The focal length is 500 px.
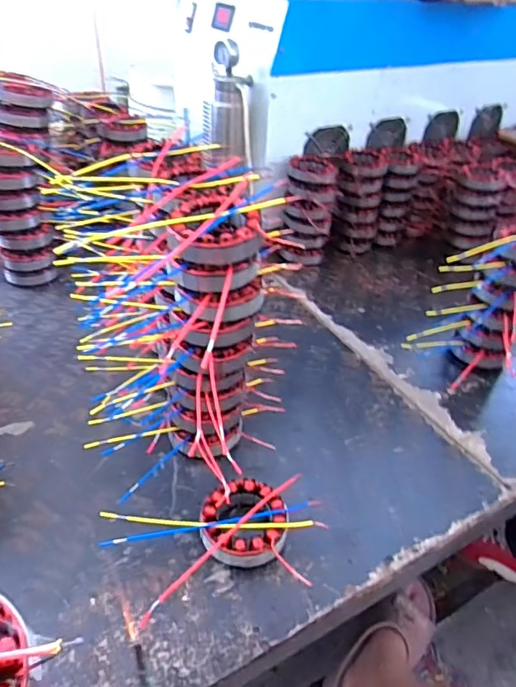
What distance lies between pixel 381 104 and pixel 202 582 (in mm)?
899

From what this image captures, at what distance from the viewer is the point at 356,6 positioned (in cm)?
84.7

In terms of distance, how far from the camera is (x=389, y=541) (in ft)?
1.71

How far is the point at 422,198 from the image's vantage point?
1.05m

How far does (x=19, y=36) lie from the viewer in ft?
5.17

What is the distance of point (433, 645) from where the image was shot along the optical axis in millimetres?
942

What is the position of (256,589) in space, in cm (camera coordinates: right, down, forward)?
(-0.2, 23.1, 47.4)

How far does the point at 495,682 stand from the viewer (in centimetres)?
90.8

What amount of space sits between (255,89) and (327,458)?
2.080ft

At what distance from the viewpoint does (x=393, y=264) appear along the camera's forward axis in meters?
0.99

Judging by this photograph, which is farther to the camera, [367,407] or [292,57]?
[292,57]

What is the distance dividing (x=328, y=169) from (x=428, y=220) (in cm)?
32.5

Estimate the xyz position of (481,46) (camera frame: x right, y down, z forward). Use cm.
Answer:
(44.8, -59.7, 101.1)

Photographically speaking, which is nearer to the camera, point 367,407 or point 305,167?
point 367,407

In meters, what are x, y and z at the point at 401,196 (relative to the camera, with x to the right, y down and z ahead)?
(0.291, -0.298, 1.020)

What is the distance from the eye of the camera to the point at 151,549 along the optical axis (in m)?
0.50

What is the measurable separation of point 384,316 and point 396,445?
0.948ft

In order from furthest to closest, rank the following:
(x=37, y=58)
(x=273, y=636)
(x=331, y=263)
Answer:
(x=37, y=58) > (x=331, y=263) > (x=273, y=636)

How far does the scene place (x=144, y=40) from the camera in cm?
143.3

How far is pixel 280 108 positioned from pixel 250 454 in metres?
0.59

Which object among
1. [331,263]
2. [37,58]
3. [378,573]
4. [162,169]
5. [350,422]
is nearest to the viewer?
[378,573]

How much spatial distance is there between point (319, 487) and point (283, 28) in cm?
68.7

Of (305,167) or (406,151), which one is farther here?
(406,151)
